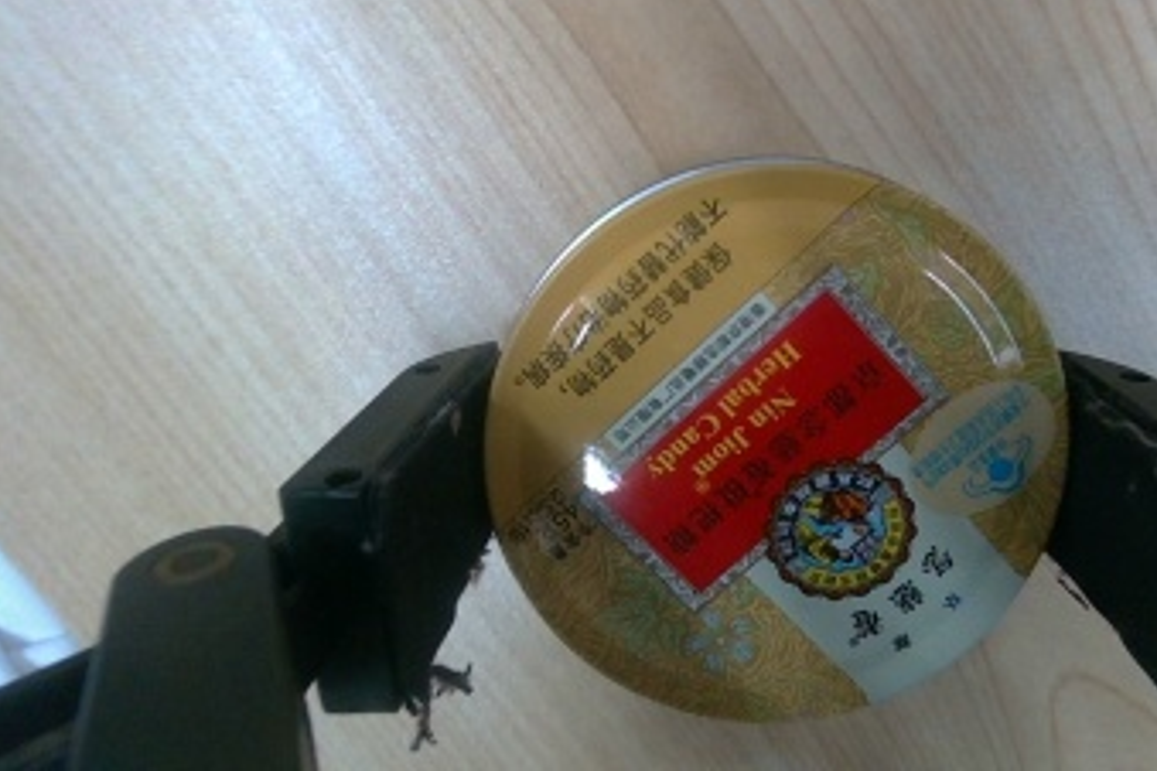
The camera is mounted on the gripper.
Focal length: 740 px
Before the grasp: does the round herbal candy tin located at (776, 421) fit within a 5 cm grip aperture? (yes/no)
Answer: no
